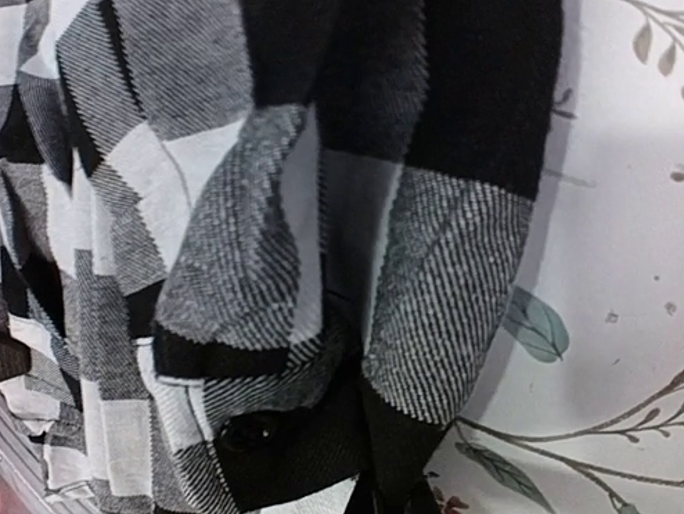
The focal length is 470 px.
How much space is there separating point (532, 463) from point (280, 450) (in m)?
0.055

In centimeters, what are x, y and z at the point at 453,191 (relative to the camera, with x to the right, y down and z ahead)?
(1.8, -1.1, 7.6)

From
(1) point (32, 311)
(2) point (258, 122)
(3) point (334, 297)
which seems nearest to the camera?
(2) point (258, 122)

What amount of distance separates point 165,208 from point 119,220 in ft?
0.056

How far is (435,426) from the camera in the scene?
85 mm

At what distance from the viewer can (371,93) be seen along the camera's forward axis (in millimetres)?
81

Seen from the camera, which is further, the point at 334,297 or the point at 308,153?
the point at 334,297

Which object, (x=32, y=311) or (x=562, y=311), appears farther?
(x=32, y=311)

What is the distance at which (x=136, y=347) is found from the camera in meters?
0.117

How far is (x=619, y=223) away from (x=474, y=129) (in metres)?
0.032

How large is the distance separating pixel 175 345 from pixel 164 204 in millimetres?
31

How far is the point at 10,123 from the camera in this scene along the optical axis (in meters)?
0.138

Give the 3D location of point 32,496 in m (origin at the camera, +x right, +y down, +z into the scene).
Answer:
(-0.286, 0.218, 0.332)

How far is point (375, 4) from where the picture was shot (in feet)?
0.244

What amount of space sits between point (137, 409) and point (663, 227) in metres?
0.136

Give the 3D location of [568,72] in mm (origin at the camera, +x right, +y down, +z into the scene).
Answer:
(40, -33, 73)

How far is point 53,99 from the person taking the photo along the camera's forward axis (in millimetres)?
119

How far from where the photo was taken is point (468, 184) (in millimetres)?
75

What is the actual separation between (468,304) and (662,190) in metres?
0.040

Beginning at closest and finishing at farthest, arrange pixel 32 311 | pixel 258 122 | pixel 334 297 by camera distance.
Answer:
pixel 258 122 < pixel 334 297 < pixel 32 311

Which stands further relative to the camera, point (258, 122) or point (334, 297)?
point (334, 297)

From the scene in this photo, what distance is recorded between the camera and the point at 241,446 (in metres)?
0.093

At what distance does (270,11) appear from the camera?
71mm
